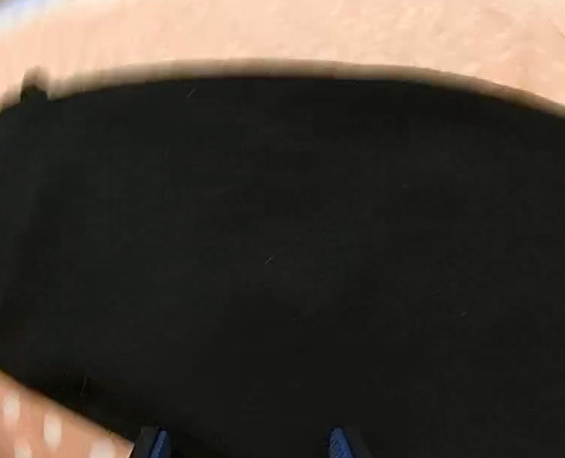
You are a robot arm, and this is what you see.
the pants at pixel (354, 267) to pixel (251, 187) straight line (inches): 2.0
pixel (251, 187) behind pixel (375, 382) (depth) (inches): 1.9
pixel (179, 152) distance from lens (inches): 7.5
